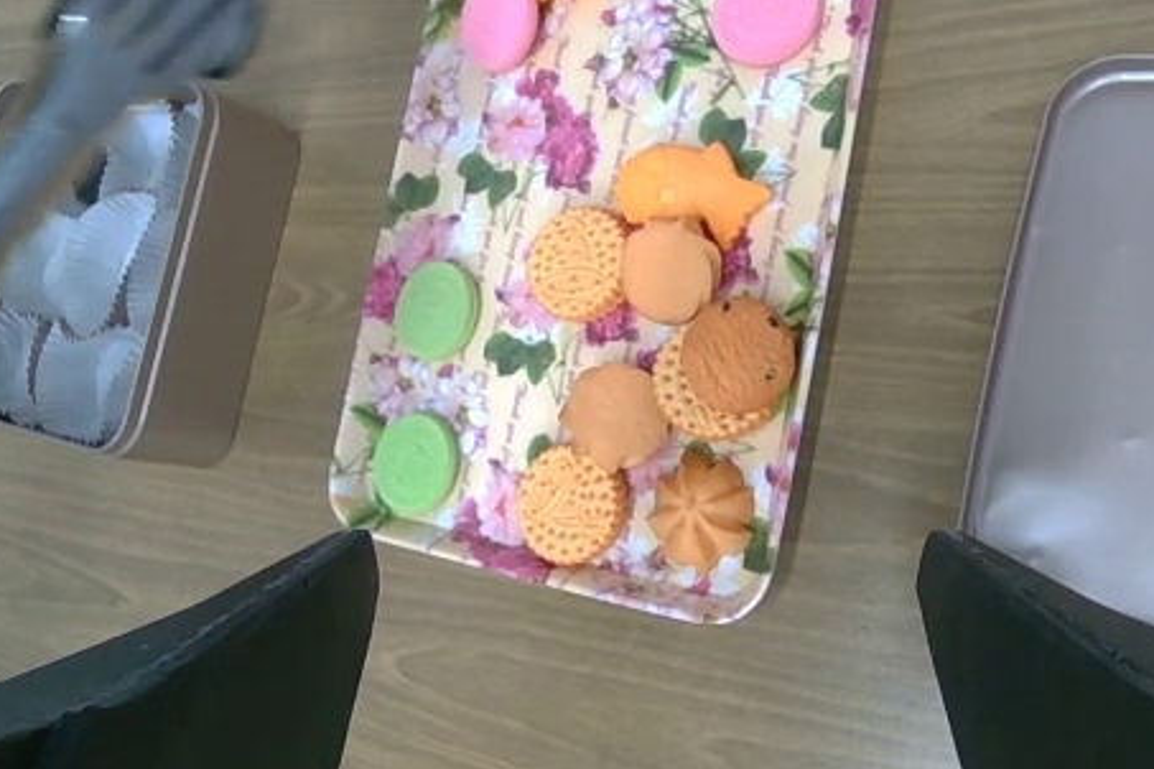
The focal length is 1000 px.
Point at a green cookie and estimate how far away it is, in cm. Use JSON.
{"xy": [436, 317], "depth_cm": 44.0}
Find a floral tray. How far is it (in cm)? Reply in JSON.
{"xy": [515, 148], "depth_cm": 44.1}
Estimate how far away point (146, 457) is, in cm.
47.1
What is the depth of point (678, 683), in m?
0.378
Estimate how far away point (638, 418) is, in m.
0.379
